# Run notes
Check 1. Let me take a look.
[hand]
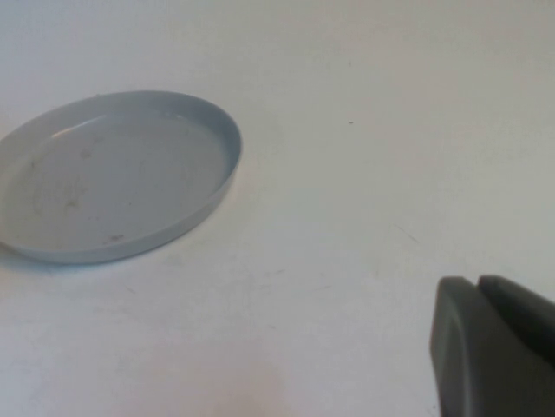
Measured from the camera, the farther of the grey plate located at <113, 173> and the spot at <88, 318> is the grey plate located at <113, 173>.
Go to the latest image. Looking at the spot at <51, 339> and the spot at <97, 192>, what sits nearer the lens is the spot at <51, 339>.
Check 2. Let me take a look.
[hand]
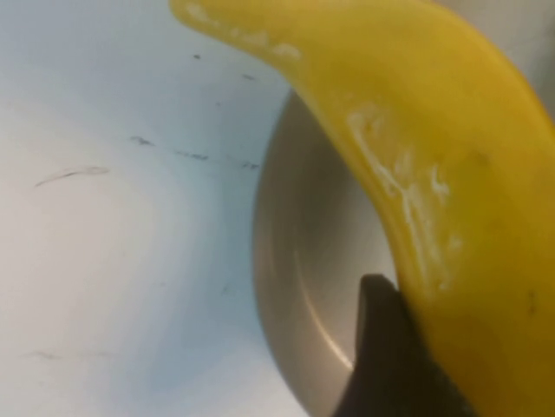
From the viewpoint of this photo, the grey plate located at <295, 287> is 16.9 centimetres away.
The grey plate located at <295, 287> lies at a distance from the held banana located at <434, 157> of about 7.8 centimetres.
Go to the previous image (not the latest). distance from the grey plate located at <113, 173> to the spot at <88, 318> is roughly 13.5 centimetres
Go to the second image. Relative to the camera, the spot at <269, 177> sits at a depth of 15.8 centimetres.
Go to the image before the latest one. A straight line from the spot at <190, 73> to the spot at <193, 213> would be 22.5 centimetres long.
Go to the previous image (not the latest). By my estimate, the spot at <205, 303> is 30.3 centimetres from the camera.
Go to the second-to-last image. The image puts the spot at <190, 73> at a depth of 51.5 centimetres.
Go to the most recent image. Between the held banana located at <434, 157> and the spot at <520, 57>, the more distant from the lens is the spot at <520, 57>.
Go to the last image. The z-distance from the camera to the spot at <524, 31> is 14.1 centimetres.
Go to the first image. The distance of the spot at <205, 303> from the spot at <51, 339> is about 8.5 centimetres.
